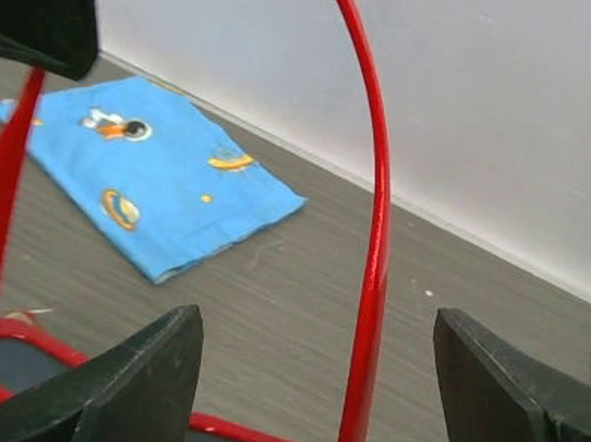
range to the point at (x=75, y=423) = 78 mm
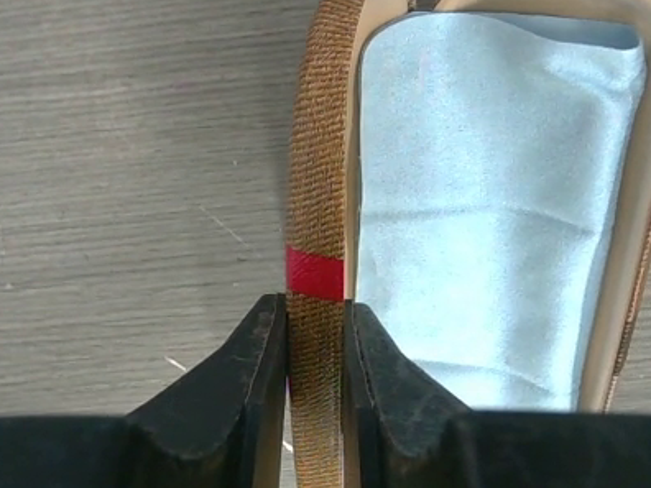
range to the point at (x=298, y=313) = 128 mm
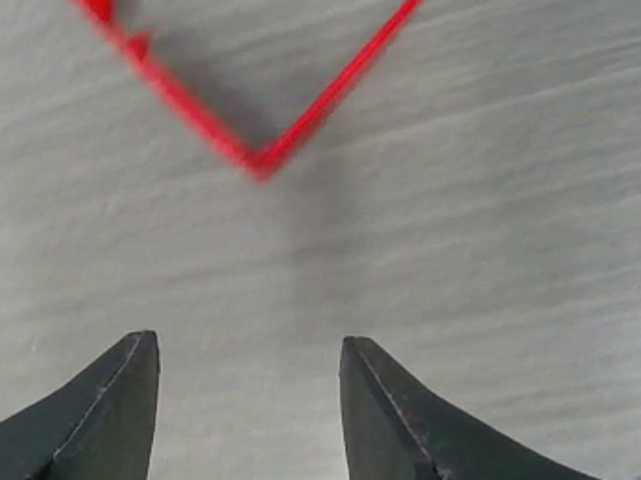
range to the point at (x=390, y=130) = 253 mm
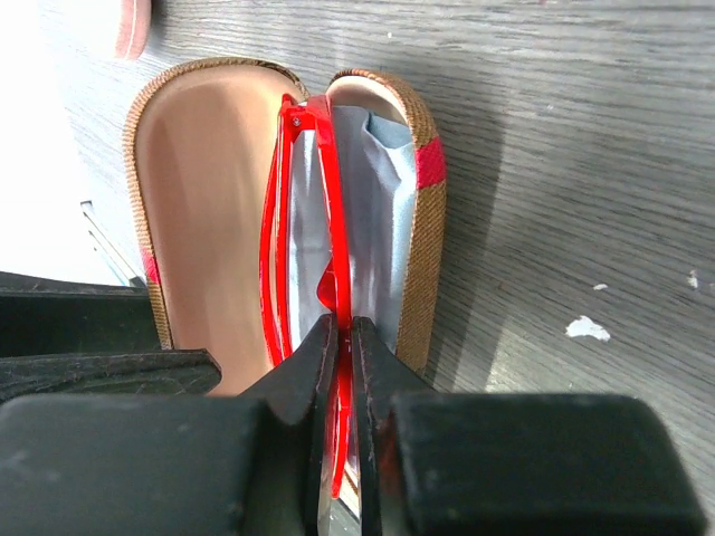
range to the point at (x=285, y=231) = 130 mm
